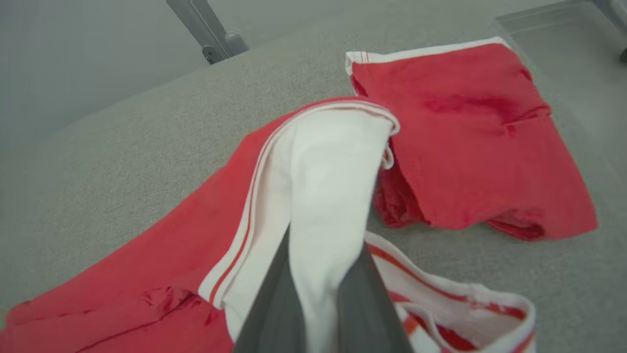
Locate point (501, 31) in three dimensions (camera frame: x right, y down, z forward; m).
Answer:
(0.208, -0.158, 0.254)

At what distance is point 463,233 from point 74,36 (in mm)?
803

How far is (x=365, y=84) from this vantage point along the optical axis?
0.181m

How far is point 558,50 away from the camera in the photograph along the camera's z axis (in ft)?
2.143

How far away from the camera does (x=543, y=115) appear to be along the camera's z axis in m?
0.183

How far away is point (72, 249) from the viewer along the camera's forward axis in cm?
25.6

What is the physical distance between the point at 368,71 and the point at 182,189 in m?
0.213

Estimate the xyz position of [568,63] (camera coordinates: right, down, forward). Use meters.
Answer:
(0.714, -0.311, 0.630)

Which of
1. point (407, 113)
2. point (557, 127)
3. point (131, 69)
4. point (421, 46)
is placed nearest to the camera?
point (407, 113)

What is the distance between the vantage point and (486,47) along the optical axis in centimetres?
19.4

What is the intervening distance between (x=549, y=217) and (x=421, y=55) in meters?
0.147

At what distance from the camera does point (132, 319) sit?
174 millimetres

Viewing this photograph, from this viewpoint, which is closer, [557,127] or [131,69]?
[557,127]

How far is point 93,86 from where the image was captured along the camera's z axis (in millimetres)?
628

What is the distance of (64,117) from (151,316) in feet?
2.840

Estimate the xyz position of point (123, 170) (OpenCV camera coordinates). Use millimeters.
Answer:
(-226, -6, 284)

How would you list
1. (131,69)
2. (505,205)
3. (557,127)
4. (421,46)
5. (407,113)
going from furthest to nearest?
(131,69), (421,46), (557,127), (407,113), (505,205)

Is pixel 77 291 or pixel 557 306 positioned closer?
pixel 557 306

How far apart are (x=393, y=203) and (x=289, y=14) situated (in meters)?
0.569

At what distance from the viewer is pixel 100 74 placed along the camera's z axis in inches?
23.58

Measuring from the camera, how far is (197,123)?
28.8 centimetres

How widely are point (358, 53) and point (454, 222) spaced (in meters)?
0.145

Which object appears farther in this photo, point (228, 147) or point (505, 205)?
point (228, 147)
